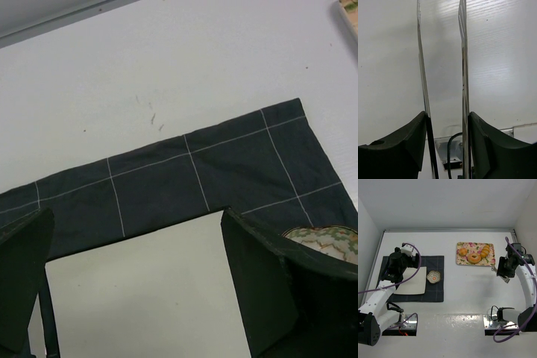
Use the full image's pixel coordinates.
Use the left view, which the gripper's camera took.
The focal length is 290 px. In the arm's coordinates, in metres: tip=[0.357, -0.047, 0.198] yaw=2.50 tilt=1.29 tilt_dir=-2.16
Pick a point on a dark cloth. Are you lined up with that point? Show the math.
Dark cloth: pixel (155, 187)
Going straight down, the gripper lands at: (172, 262)
Offset right in the picture ≈ -0.017 m
Offset up in the picture ≈ 0.087 m
Picture right, in the arm's axes = (cos(yaw), sin(yaw)) = (cos(2.50), sin(2.50)) = (-0.801, 0.598)
Picture up, in the arm's axes = (-sin(yaw), cos(yaw)) = (-0.598, -0.801)
Move = offset right × picture right + offset up × picture up = -0.017 × (-0.801, 0.598) + 0.087 × (-0.598, -0.801) = (-0.038, -0.080) m
New position = tip + move = (0.357, -0.047) + (-0.038, -0.080) = (0.319, -0.127) m
Distance to move = √((-0.038)² + (-0.080)²) = 0.089 m
Lined up (within 0.02 m)? 0.089 ≥ 0.02, so no
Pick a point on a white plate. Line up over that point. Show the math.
White plate: pixel (147, 298)
Going straight down, the gripper lands at: (172, 262)
Offset right in the picture ≈ -0.028 m
Offset up in the picture ≈ -0.035 m
Picture right, in the arm's axes = (cos(yaw), sin(yaw)) = (cos(2.50), sin(2.50)) = (-0.801, 0.598)
Picture up, in the arm's axes = (-sin(yaw), cos(yaw)) = (-0.598, -0.801)
Move = offset right × picture right + offset up × picture up = -0.028 × (-0.801, 0.598) + (-0.035) × (-0.598, -0.801) = (0.043, 0.011) m
New position = tip + move = (0.357, -0.047) + (0.043, 0.011) = (0.400, -0.036) m
Distance to move = √(0.043² + 0.011²) = 0.044 m
Lined up already (within 0.02 m)? 0.044 ≥ 0.02, so no
